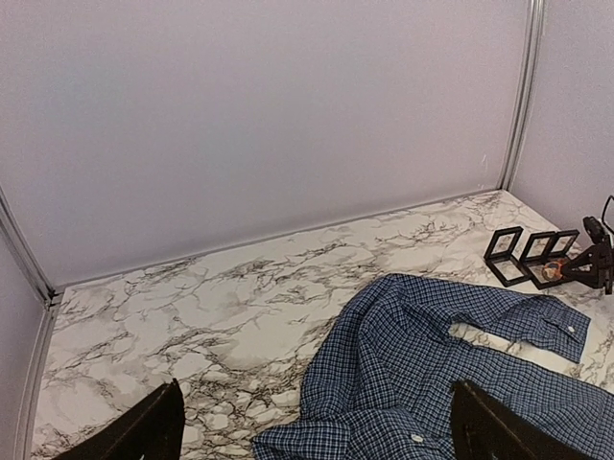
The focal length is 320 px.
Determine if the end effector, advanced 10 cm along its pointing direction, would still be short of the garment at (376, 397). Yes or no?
Yes.

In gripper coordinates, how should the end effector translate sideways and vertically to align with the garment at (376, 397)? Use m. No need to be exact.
You'd move 0.07 m to the right and 0.22 m down.

